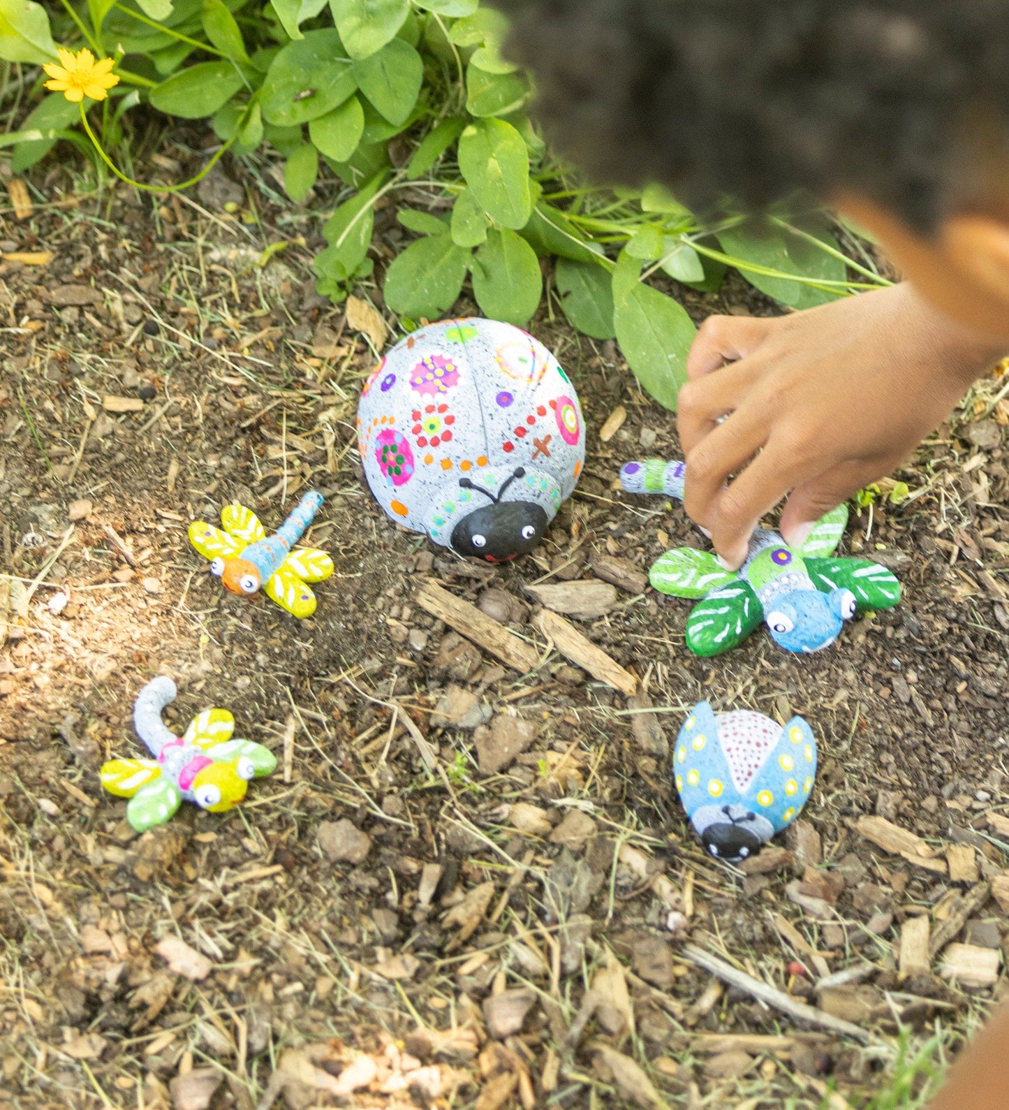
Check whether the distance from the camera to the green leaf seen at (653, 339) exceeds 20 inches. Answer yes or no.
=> Yes.
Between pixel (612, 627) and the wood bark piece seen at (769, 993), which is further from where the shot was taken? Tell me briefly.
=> Pixel (612, 627) is farther.
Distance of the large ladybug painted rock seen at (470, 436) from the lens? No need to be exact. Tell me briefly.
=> 24 inches or so.
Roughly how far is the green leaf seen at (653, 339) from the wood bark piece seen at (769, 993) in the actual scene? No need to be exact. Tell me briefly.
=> ~11 inches
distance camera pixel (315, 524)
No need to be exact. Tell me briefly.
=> 26 inches, roughly.
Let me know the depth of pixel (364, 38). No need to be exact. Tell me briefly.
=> Roughly 25 inches.
